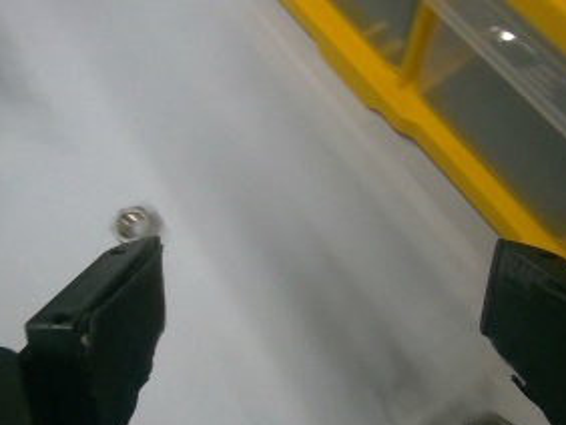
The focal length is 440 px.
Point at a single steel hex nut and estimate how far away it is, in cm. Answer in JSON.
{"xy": [135, 219], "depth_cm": 24.1}
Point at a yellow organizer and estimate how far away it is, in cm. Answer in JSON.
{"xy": [458, 151], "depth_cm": 22.1}
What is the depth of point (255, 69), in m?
0.274
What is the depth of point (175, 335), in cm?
22.8
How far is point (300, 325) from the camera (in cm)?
22.5
